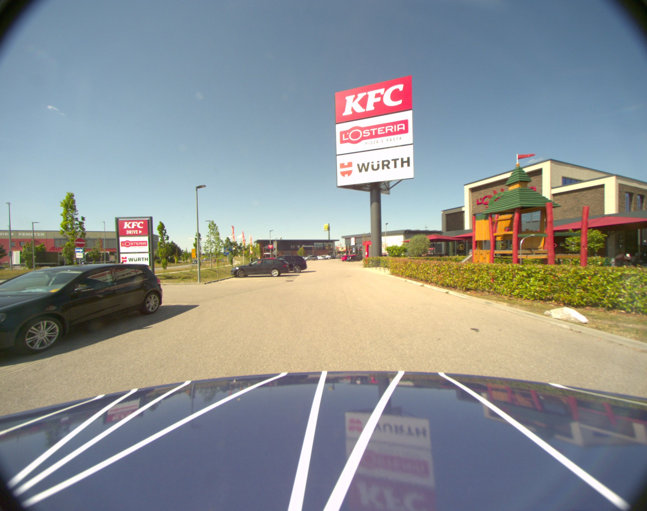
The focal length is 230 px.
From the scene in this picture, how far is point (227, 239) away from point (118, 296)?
2540cm

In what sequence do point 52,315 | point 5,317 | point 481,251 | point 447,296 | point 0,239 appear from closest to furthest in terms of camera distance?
point 5,317
point 52,315
point 447,296
point 481,251
point 0,239

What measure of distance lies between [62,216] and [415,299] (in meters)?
26.3

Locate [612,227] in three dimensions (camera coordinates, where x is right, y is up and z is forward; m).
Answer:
(16.52, 1.74, 13.03)

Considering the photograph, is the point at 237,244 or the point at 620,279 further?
the point at 237,244

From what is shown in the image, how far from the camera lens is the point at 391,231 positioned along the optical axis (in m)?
44.9

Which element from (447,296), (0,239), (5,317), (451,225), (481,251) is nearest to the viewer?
(5,317)

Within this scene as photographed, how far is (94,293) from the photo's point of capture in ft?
17.7

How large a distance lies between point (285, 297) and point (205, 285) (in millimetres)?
6757

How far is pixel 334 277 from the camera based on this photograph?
17283 millimetres

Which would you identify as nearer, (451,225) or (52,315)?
(52,315)

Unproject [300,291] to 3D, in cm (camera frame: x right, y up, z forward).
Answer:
(-113, -158, 1074)

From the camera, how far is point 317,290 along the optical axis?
1095 centimetres

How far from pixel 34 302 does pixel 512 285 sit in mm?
11188

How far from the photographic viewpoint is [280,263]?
1824 centimetres

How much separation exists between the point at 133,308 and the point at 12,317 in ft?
7.36

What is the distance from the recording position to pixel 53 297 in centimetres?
444

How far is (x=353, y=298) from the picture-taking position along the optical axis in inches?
342

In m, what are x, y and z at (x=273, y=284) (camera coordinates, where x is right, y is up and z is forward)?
(-3.18, -1.60, 13.99)

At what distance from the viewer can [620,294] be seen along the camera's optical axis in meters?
5.00

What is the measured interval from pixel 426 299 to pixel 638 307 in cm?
447

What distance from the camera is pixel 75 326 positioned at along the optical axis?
14.8 ft

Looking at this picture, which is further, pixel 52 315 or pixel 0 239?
pixel 0 239
